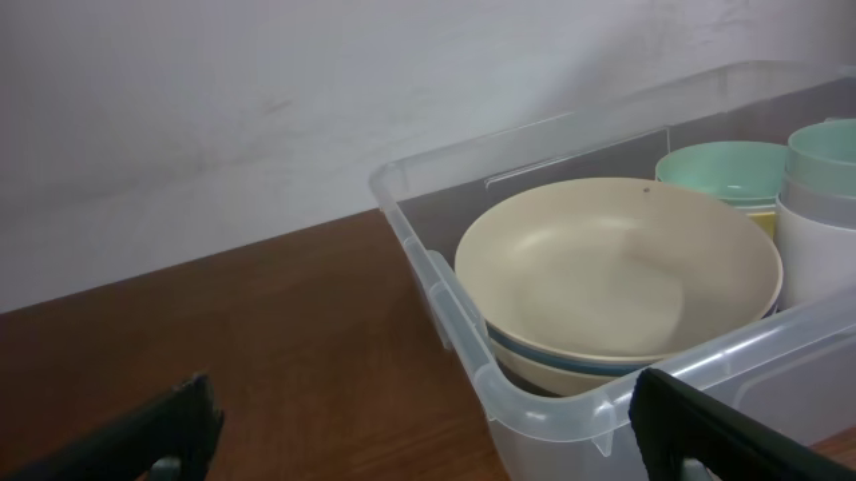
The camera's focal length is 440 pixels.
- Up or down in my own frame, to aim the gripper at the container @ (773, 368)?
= down
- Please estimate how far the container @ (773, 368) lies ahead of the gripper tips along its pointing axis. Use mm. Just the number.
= 43
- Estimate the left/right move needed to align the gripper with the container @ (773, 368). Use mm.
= right 119
